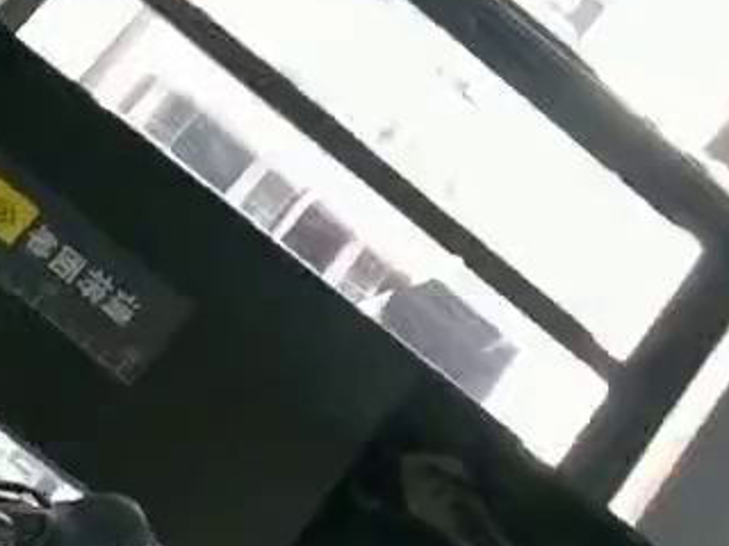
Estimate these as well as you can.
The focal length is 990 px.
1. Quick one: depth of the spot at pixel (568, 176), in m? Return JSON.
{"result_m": 3.352}
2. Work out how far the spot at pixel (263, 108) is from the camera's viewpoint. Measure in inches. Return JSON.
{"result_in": 127.0}
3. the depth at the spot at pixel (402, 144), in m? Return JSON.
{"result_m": 3.291}
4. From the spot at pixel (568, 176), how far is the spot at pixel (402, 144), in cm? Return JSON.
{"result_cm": 54.7}
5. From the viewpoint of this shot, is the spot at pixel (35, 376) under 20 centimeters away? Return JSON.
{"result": false}
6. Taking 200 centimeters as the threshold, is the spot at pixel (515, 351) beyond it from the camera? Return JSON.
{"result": true}
